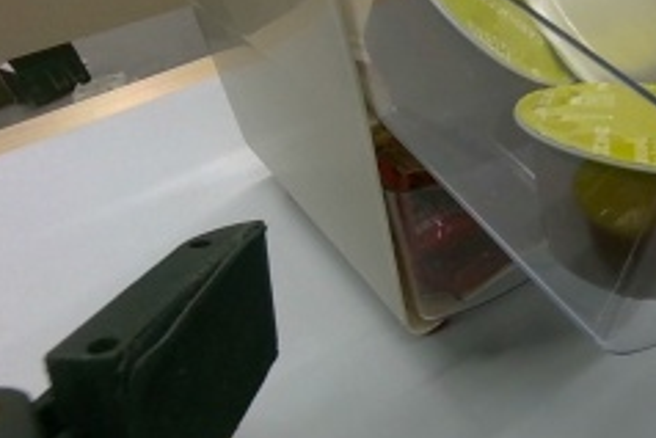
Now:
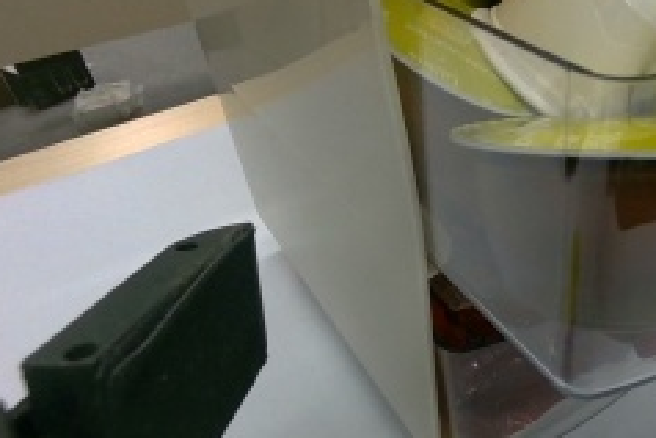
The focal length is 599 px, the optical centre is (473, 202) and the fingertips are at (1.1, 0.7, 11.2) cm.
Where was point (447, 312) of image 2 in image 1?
[397, 171]
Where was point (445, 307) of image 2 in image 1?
[395, 167]
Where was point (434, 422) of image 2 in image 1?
[392, 268]
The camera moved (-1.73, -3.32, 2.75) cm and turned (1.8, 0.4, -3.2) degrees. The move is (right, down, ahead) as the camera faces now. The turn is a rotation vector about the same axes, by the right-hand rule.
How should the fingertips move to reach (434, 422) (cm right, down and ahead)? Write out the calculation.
In image 1: (392, 268)
Lens distortion: small
With the camera's turn undone = (392, 268) rotated by (-1.8, -0.4, 3.2) degrees = (383, 282)
Disparity in y = 282 - 422 = -140 px
Pixels from centre = 282 - 202 = 80 px
Depth = (focal length * move down - pixels from centre * move ahead) / disparity = (599 * (-3.32) - 80 * 2.75) / (-140) = (-1988.68 - 220) / (-140) = -2208.68 / (-140) = 15.8 cm
Right of the camera = (x - centre x) * depth / focal length = (434 - 473) * 15.8 / 599 = -1.0 cm
Down from the camera = (y - centre y) * depth / focal length = (422 - 202) * 15.8 / 599 = 5.8 cm
From the fingertips = (right, down, depth) - fingertips = (-1.0, 5.8, 15.8) - (1.1, 0.7, 11.2) = (-2.1, 5.1, 4.6) cm
Is that point where the fingertips would close? no
